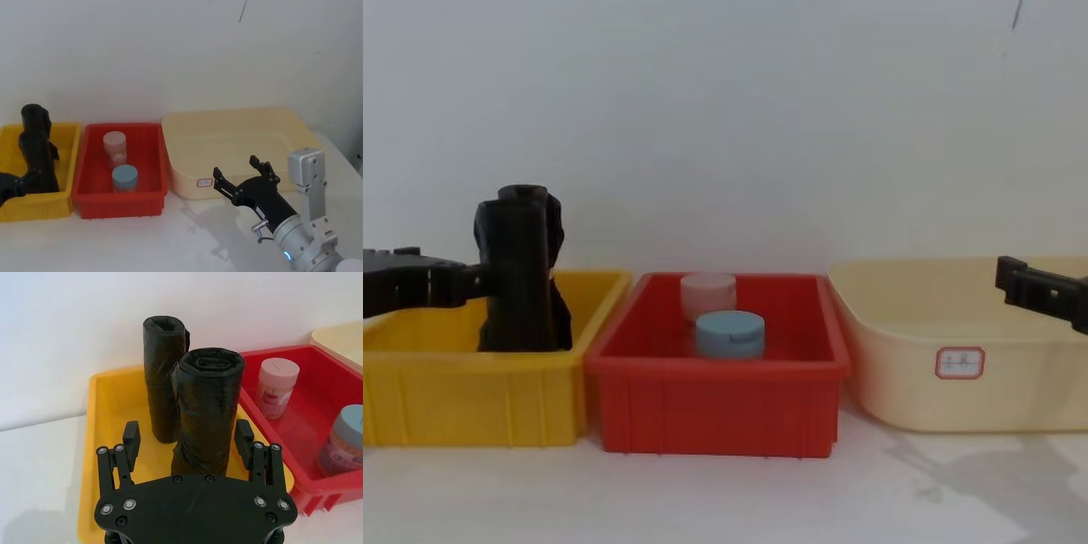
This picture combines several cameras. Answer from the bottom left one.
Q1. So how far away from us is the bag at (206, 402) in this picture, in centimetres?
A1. 16.5 centimetres

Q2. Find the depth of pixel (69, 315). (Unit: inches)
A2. 10.6 inches

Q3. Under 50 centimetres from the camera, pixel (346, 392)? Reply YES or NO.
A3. YES

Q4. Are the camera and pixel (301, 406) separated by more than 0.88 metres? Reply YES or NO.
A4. NO

